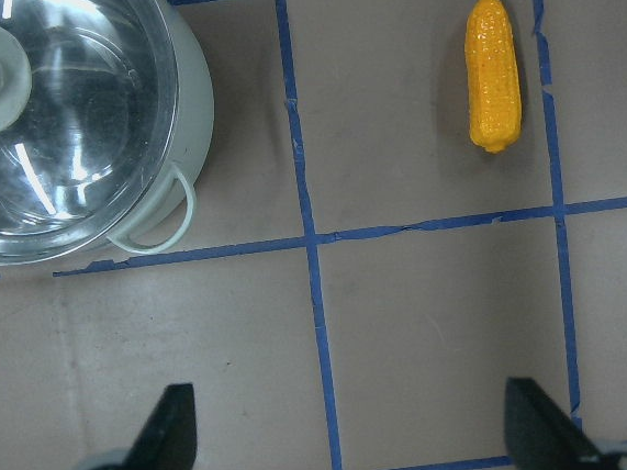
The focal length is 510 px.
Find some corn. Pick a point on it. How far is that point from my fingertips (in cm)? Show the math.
Where the fingertips would meet: at (346, 392), depth ~ 16.0 cm
Corn: at (493, 71), depth ~ 43.8 cm
Ahead = object depth - fingertip depth = 43.8 - 16.0 = 27.8 cm
Right of the fingertips ~ 14.7 cm
Down from the fingertips ~ -17.5 cm
Straight-line distance = sqrt(ahead**2 + right**2 + down**2) = sqrt(27.8**2 + 14.7**2 + (-17.5)**2) = 36.0 cm
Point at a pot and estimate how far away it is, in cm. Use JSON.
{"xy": [66, 111], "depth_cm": 37.1}
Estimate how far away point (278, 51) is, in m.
0.47
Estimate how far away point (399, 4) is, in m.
0.47
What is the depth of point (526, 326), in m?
0.49
